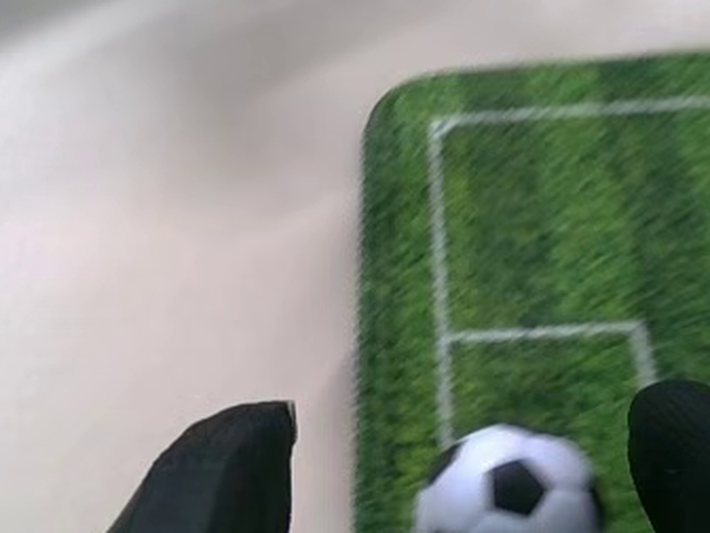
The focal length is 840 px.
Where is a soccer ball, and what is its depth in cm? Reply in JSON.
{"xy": [508, 504], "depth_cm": 9.3}
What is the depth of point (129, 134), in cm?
15.6
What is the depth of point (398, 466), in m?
0.115
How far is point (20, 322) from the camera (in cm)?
13.6
